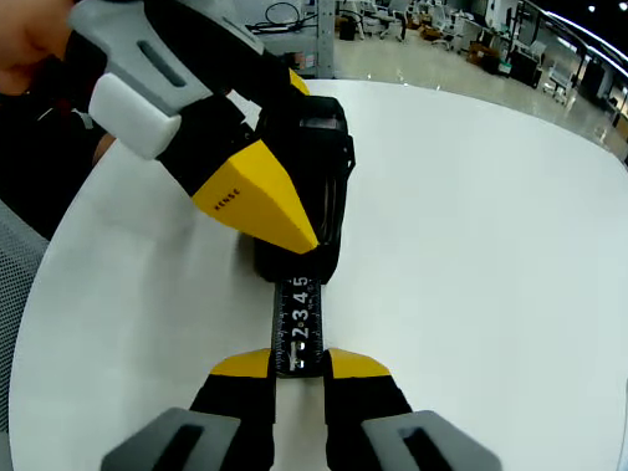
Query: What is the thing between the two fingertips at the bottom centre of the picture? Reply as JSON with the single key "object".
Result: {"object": "the end of a black measuring tape with white numbers"}
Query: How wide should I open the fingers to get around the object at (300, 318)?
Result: 0.9 inches
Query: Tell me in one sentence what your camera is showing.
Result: Two grippers with yellow parts are working on a black tape measure on a white table, with an office-like space in the background.
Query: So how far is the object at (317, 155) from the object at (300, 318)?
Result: 3.0 inches
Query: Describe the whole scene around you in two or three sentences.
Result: A white table with a rounded edge fills most of the view, and a black tape measure sits on it with a short length of numbered tape pulled out. My gripper's fingers are at the tape's end, while another gripper with yellow and black parts reaches in from the upper left to the tape measure's body. Beyond the table is a large indoor space with a shiny floor, office chairs and assorted equipment.
